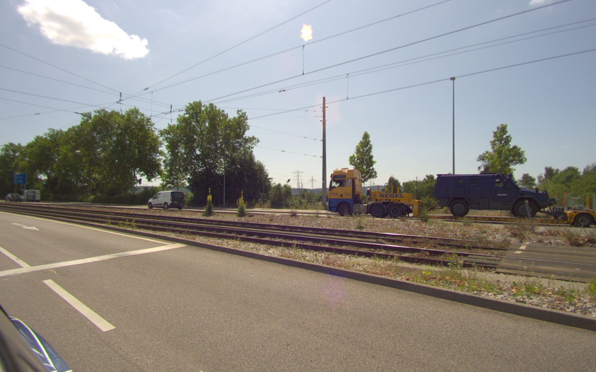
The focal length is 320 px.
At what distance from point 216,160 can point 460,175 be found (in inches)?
1449

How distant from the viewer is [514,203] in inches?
803

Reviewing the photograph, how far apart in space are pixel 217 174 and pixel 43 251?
1474 inches

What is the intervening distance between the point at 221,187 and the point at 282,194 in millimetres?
9844

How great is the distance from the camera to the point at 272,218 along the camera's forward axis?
61.7 ft

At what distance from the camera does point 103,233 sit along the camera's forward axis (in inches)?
424

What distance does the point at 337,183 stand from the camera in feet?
84.6

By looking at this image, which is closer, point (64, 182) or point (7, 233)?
point (7, 233)

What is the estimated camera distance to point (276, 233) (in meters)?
11.8

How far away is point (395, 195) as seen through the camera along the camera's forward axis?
23.7 meters

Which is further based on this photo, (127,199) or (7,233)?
(127,199)

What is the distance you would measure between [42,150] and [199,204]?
5298 centimetres

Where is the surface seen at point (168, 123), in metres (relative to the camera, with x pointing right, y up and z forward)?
(-17.32, 8.13, 42.46)

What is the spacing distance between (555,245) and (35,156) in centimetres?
9130

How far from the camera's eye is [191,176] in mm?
45850

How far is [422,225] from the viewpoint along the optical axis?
1380 centimetres

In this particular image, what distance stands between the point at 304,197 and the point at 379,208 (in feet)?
40.8

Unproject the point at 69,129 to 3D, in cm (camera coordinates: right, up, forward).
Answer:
(-3997, 954, 5511)

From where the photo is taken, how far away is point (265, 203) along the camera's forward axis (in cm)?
4600

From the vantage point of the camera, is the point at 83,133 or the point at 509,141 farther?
the point at 83,133

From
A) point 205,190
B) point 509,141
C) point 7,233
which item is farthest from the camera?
point 205,190

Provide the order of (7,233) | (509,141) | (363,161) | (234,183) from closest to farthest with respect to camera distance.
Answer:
(7,233) → (509,141) → (363,161) → (234,183)

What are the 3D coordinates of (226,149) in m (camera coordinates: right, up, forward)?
(-10.64, 5.29, 46.94)
